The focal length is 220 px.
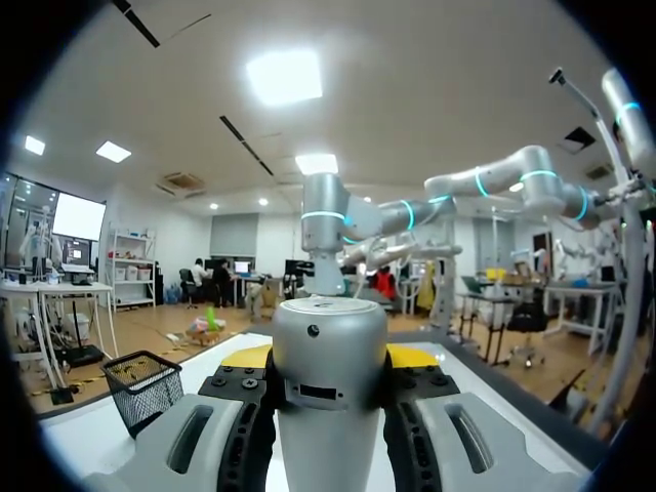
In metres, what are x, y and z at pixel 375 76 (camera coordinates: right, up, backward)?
(0.384, 1.597, -1.448)

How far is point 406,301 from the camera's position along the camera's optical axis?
15.920 feet

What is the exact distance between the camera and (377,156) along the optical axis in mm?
2965

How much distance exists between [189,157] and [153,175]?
3.995ft

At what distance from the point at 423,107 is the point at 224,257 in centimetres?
553.8

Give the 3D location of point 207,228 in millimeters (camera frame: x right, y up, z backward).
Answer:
(-3654, 741, -5560)

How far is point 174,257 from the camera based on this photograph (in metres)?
4.406

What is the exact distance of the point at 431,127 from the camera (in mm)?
2105

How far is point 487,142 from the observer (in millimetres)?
2083

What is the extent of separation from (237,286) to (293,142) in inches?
153.23

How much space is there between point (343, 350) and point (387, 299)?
1.747 metres

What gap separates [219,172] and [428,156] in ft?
11.355

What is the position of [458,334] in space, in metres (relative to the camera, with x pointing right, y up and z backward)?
(1.335, -0.864, -1.917)

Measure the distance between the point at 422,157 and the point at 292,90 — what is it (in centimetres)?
213.4

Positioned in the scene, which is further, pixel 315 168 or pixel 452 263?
pixel 315 168

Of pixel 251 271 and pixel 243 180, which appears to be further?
pixel 251 271

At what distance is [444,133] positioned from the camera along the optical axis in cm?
216.4

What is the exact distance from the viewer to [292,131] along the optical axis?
237.1 cm

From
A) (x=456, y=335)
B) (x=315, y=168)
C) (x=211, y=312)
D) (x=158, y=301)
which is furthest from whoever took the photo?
(x=158, y=301)

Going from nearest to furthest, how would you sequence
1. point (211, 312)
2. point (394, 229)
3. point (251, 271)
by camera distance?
1. point (394, 229)
2. point (211, 312)
3. point (251, 271)

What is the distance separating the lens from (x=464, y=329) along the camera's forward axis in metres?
2.712

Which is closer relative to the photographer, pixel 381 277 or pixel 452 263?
pixel 452 263

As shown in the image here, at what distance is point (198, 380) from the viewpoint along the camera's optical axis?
0.283 m
